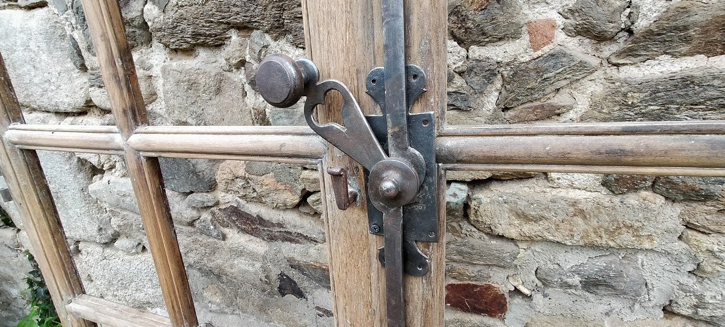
Q: What's the grasp width for the dark metal handle knob seen at (285, 79), in centimetres? Tell me briefly.
A: Best guess: 4.2 cm.
Q: Is the curved metal handle small enough across to fit a 6.2 cm opening? Yes or no?
A: yes
Q: For a 9 cm opening, is the metal mounting plate seen at (419, 141) narrow enough? Yes or no?
A: yes
Q: Can you tell how far the curved metal handle is from the camera, in centimetres? Tell me briefly.
A: Approximately 35.4 cm.
Q: How far does the camera sit from the metal mounting plate seen at (419, 141), in centimetres? Tell me briefly.
A: 34.7 cm from the camera.
